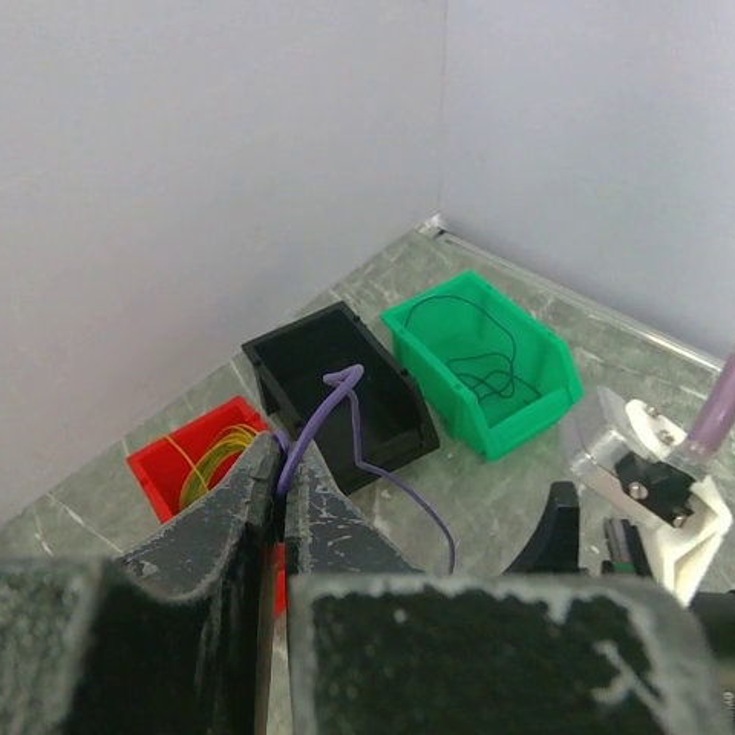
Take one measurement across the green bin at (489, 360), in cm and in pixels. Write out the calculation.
True span ≈ 18.3 cm
Edges: (438, 286), (538, 433)
Span in pixels = √((538 − 438)² + (433 − 286)²) = 178 px
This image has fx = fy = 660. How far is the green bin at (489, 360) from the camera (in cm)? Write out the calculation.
Distance from the camera = focal length × true span ÷ span in pixels = 660 × 18.3 ÷ 178 = 67.9 cm
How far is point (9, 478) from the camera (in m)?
0.63
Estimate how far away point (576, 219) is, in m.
0.77
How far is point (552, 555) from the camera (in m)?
0.29
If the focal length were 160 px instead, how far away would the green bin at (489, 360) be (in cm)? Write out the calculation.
Distance from the camera = focal length × true span ÷ span in pixels = 160 × 18.3 ÷ 178 = 16.4 cm
